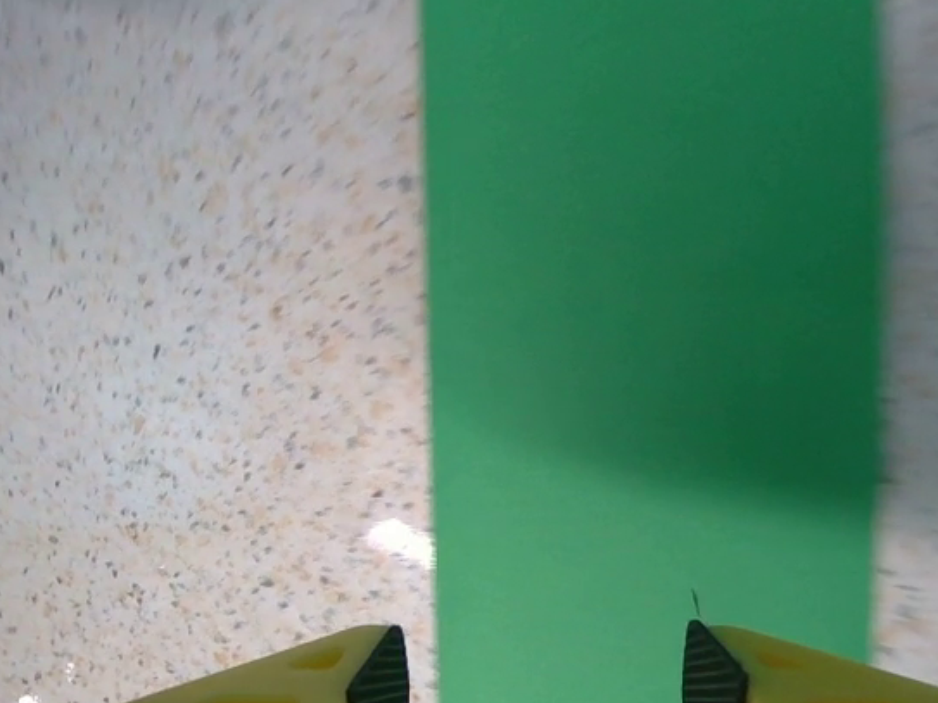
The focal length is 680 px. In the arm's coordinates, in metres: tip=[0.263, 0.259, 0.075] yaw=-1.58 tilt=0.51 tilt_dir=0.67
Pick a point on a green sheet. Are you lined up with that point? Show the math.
Green sheet: pixel (655, 158)
Spot straight below the gripper: (642, 538)
Error right in the picture ≈ 0.003 m
Error up in the picture ≈ 0.085 m
Picture right, in the arm's axes = (cos(yaw), sin(yaw)) = (cos(-1.58), sin(-1.58)) = (-0.009, -1.000)
Picture up, in the arm's axes = (-sin(yaw), cos(yaw)) = (1.000, -0.009)
Move = error right × picture right + error up × picture up = 0.003 × (-0.009, -1.000) + 0.085 × (1.000, -0.009) = (0.085, -0.004) m
Goal = tip + move = (0.263, 0.259) + (0.085, -0.004) = (0.348, 0.255) m
Distance to move = √(0.085² + (-0.004)²) = 0.085 m
Lined up (within 0.02 m)? 0.085 ≥ 0.02, so no
